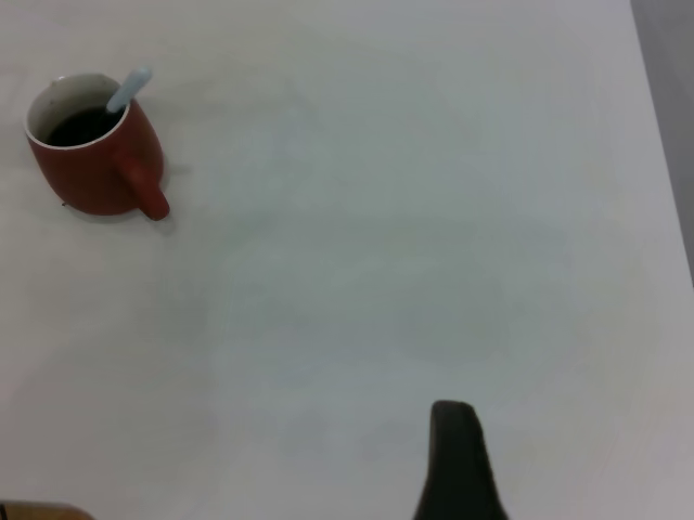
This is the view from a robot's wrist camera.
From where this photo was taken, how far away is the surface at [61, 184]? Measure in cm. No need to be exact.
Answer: 49 cm
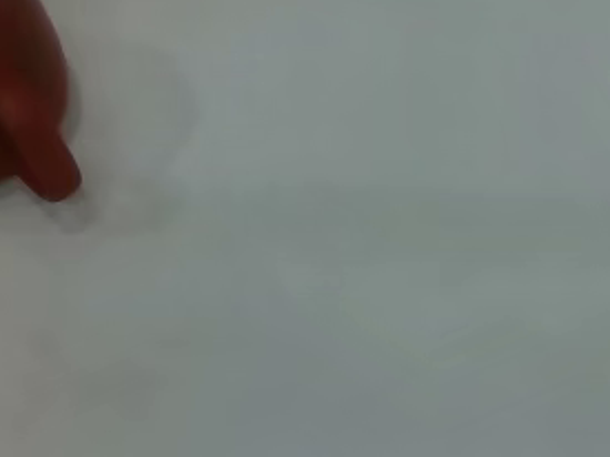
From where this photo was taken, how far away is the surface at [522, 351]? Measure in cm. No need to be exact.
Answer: 51 cm
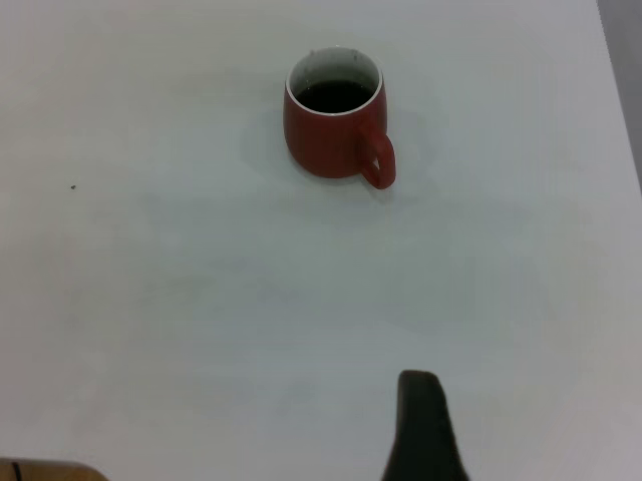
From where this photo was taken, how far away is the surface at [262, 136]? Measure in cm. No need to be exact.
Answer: 59 cm
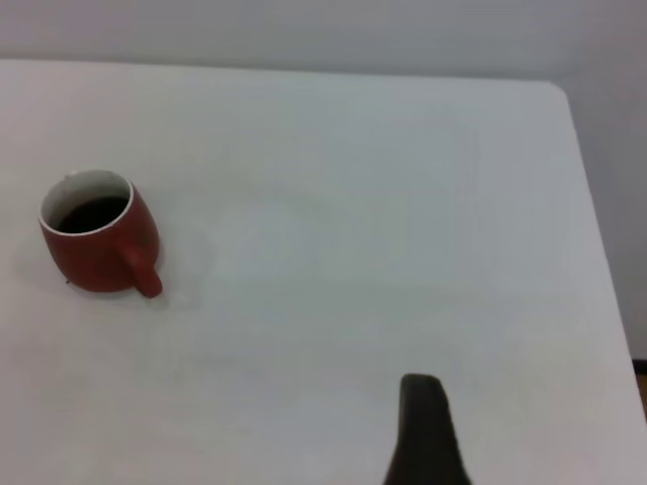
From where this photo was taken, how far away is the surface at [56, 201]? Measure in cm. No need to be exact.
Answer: 49 cm
